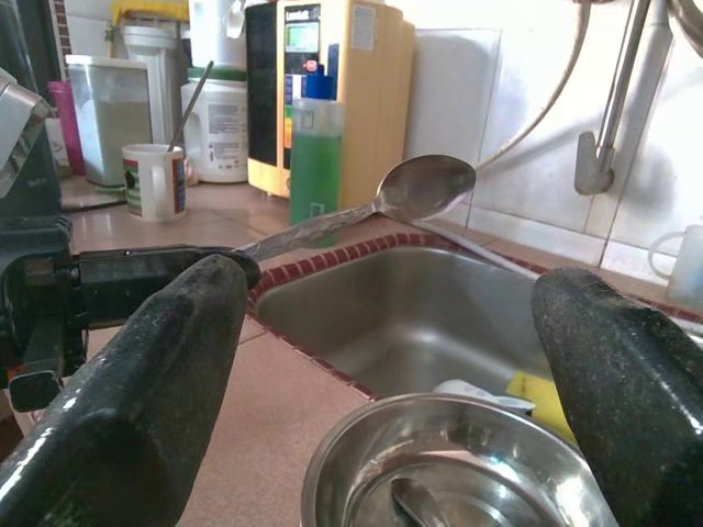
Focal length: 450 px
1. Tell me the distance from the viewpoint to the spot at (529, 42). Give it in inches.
21.9
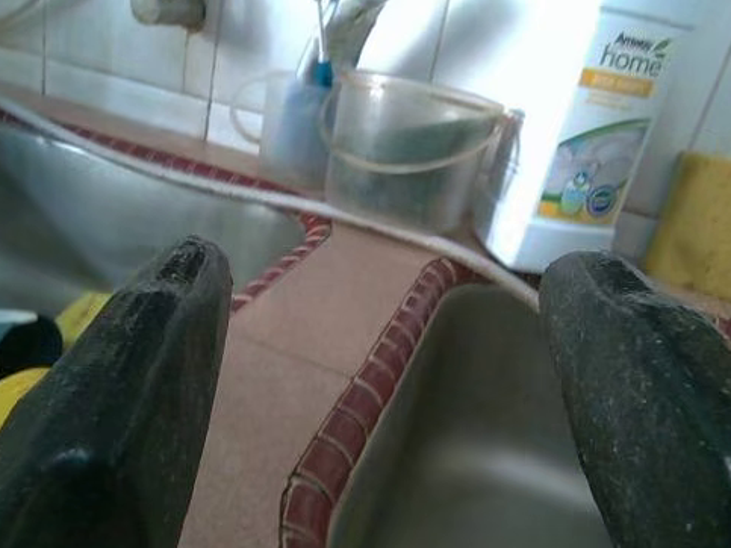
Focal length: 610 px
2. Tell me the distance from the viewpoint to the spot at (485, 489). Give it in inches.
17.2
